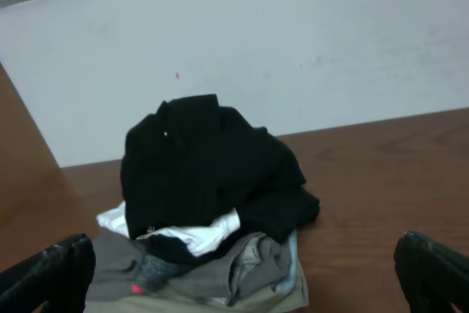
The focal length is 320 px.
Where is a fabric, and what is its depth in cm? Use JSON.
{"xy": [207, 165], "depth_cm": 35.4}
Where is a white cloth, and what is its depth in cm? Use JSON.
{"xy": [202, 238], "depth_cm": 32.0}
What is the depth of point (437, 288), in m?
0.076
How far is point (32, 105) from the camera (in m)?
0.695
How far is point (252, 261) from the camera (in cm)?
34.4
